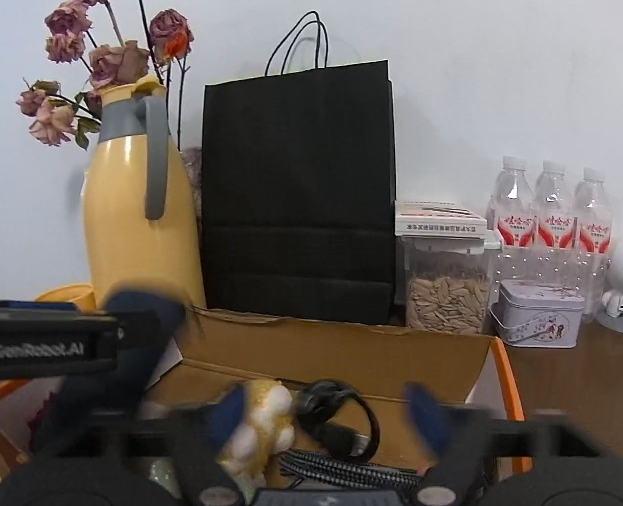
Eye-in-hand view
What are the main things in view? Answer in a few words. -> dried flowers, yellow jug, black bag, seed container, bottles, tin, open cardboard box, cables
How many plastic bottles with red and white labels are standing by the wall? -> There are three bottles.
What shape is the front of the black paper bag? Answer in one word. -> rectangular
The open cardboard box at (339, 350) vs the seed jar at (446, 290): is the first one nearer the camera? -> Yes.
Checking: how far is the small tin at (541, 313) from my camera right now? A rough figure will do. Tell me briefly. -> 37 centimeters, roughly.
